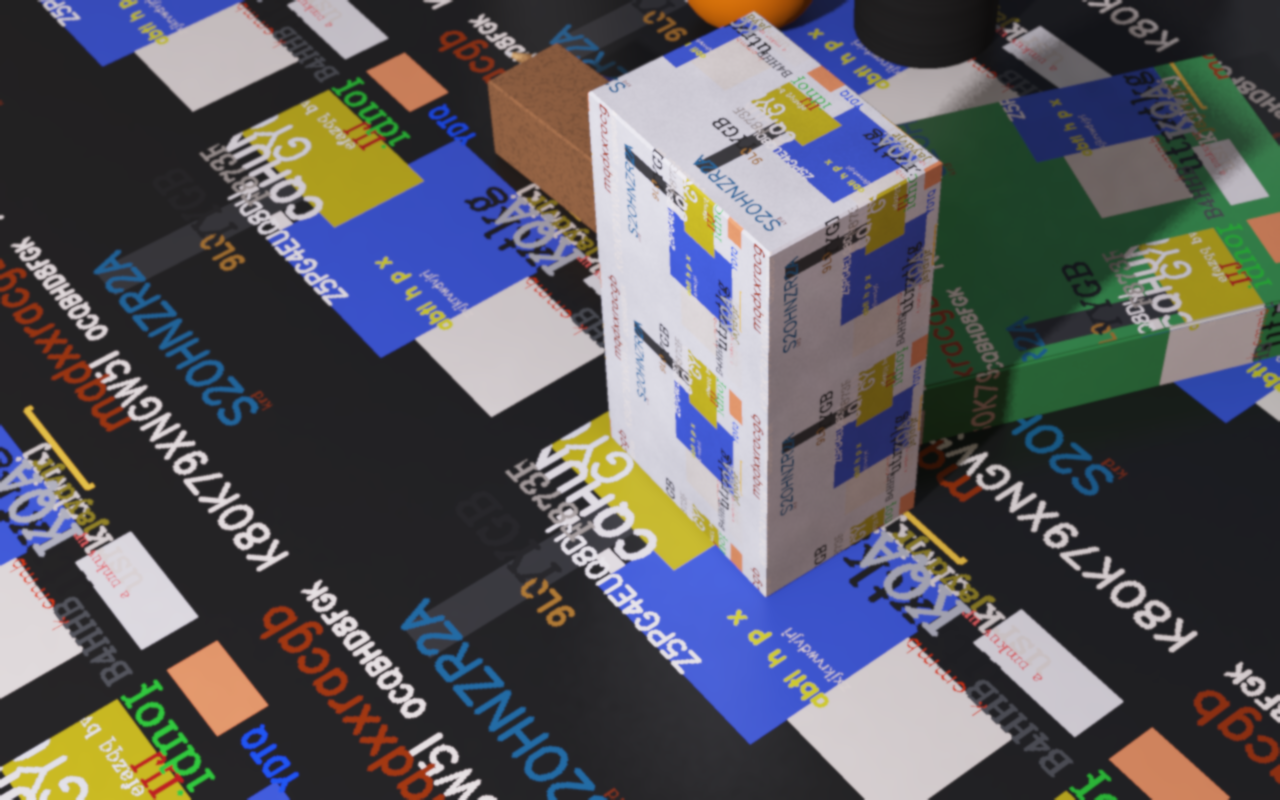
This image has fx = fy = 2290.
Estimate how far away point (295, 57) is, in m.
0.963
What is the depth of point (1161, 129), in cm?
87.0
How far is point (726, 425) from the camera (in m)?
0.725
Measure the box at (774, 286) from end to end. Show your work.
True size ≈ 18.8 cm
Edges: (756, 12), (795, 578)
Apparent size = √((795 − 756)² + (578 − 12)²) = 567 px
